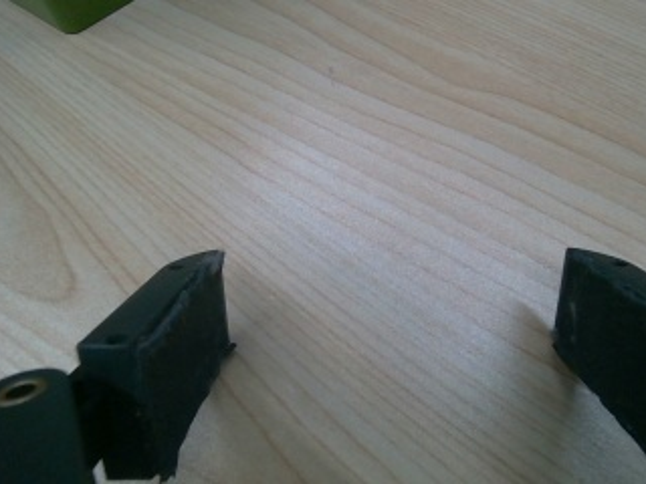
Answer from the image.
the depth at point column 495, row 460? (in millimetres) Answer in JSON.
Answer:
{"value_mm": 112}
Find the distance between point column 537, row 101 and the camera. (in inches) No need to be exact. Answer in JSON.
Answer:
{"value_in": 7}
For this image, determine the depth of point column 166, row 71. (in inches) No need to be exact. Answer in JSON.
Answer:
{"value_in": 8}
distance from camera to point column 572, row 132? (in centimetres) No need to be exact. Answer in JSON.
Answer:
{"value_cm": 16}
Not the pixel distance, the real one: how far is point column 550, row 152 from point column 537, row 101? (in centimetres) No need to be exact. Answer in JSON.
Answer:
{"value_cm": 3}
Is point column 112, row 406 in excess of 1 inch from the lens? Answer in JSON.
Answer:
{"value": true}
